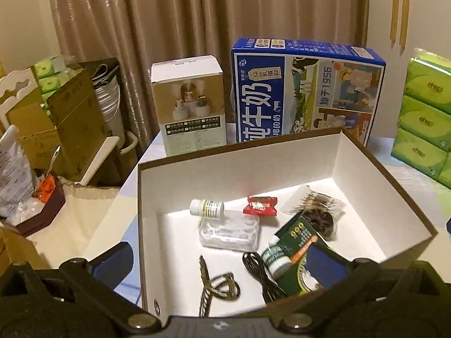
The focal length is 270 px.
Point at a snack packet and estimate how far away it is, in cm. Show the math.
Position in the image: (259, 205)
Edge pixels: (246, 205), (274, 206)
Size in the image = √((274 − 246)² + (206 − 205)²) = 28 px
Actual size ≈ 4.5 cm
Distance = focal length × actual size ÷ size in the image = 270 × 4.5 ÷ 28 = 43.4 cm
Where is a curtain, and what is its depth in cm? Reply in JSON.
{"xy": [208, 6], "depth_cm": 110.3}
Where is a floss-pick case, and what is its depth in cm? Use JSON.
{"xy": [228, 233], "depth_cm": 38.5}
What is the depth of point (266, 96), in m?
0.469
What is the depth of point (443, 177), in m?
0.425
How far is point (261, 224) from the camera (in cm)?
42.0
